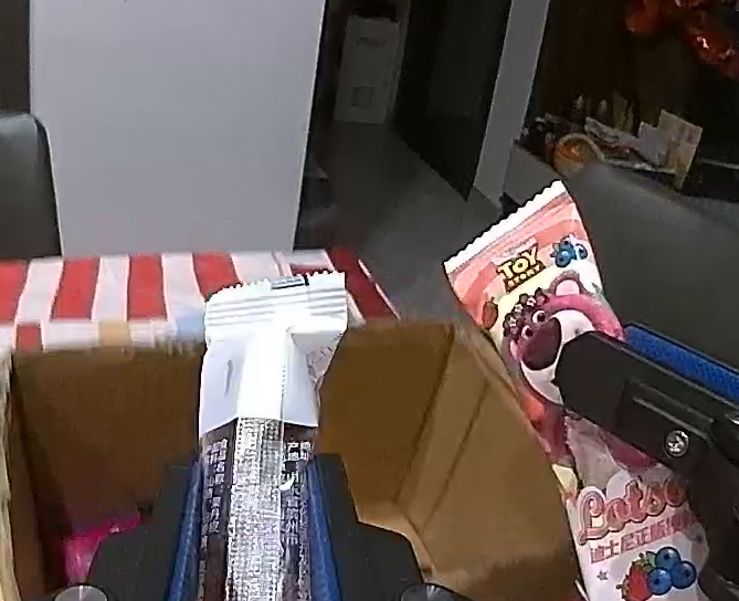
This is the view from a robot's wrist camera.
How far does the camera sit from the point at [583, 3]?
231.0 centimeters.
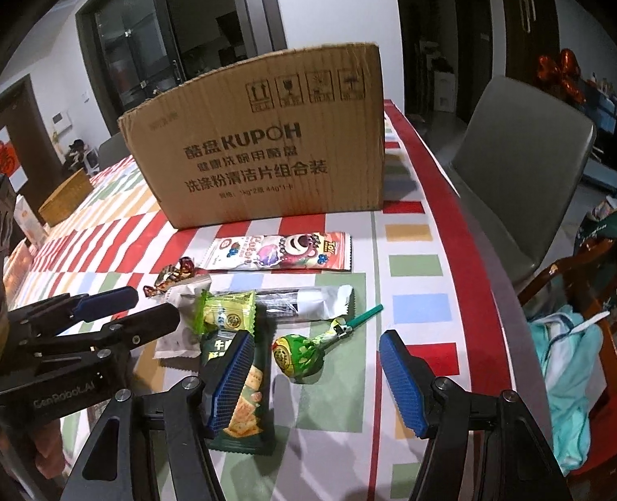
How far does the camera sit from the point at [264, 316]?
15.9 centimeters.
